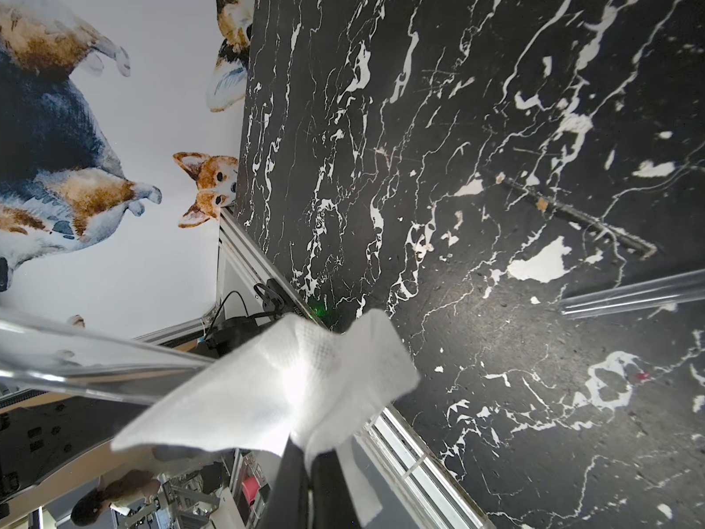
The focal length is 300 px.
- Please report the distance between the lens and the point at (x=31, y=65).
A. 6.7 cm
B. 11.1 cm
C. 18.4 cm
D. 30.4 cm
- D.
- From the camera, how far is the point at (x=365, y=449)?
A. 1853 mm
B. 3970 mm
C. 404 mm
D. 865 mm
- C.
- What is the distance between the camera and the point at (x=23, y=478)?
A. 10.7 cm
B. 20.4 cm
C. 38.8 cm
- B.
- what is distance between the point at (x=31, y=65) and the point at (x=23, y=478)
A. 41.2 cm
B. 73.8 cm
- A.
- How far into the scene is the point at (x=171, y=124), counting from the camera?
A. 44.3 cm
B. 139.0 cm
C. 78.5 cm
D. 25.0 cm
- A.
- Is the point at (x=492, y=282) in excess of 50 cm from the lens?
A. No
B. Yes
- A.
